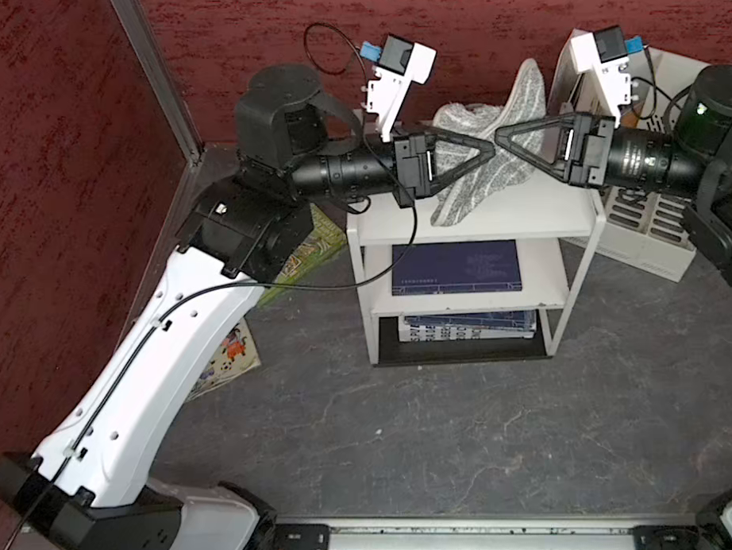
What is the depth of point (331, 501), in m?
0.799
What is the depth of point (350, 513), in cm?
79.1
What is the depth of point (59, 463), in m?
0.388
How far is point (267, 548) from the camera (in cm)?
67.9
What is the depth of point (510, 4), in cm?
101.2
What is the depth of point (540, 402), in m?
0.888
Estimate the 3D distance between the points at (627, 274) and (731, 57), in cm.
46.6
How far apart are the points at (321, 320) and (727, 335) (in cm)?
68.4
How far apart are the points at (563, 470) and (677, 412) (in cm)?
20.5
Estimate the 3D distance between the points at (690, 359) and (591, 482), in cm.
26.5
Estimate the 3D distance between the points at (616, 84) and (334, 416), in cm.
64.1
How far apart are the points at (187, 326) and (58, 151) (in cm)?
58.6
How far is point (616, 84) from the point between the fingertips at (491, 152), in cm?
13.1
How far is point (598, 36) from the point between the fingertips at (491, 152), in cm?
14.2
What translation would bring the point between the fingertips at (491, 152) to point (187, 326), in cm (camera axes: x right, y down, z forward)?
-23.4, 13.8, -13.3
